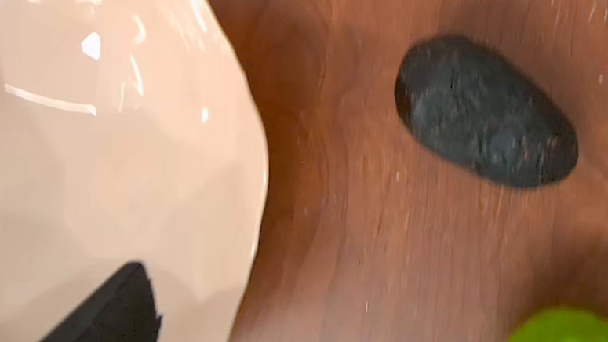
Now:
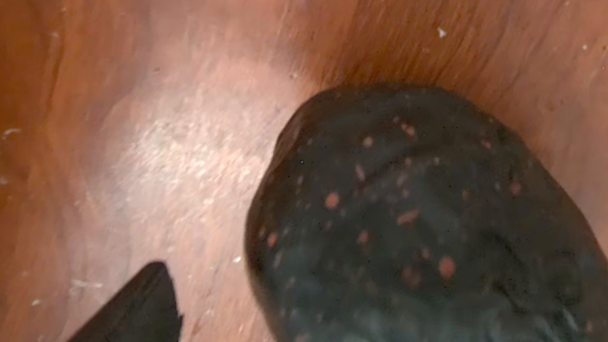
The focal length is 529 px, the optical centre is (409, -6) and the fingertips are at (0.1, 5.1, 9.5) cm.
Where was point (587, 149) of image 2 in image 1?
[562, 88]
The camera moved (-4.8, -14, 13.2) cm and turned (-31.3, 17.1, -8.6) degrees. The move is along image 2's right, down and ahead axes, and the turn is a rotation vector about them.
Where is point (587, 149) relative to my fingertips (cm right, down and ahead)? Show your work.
In image 1: (562, 88)
Lens distortion: small
Corrected for the turn = (562, 88) rotated by (31.3, -17.1, 8.6) degrees = (407, -200)
Parallax in y = -200 - 149 = -349 px
Pixels from centre = -200 - (-6) = -194 px
Depth = (focal length * move down - pixels from centre * move ahead) / parallax = (529 * (-14) - (-194) * 13.2) / (-349) = (-7406 - (-2560.8)) / (-349) = -4845.2 / (-349) = 13.9 cm
Right of the camera ~ 4.7 cm
Down from the camera ~ 3.8 cm
Offset = (right, down, depth) - fingertips = (4.7, 3.8, 13.9) - (0.1, 5.1, 9.5) = (4.6, -1.3, 4.4) cm
Would closing now pinch that exact spot? no
